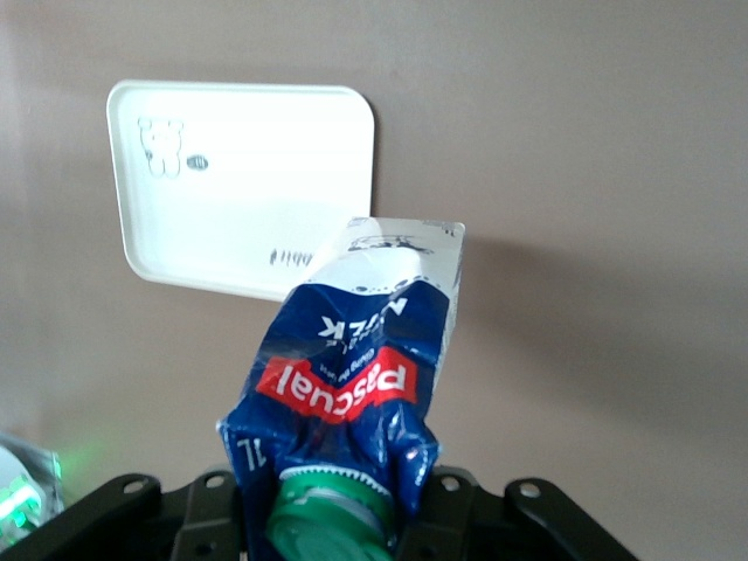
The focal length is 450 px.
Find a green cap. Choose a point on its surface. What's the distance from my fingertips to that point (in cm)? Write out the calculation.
Where the fingertips would meet: at (347, 447), depth: about 16.4 cm
Green cap: at (327, 513), depth: about 10.1 cm
Forward = object depth - fingertip depth = 10.1 - 16.4 = -6.3 cm
Right of the fingertips: about 0.0 cm
Down from the fingertips: about -0.8 cm
Total distance = sqrt(forward^2 + right^2 + down^2) = sqrt((-6.3)^2 + 0.0^2 + (-0.8)^2) = 6.4 cm
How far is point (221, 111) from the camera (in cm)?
46.6
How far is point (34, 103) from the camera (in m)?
0.533
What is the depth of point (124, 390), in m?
0.631
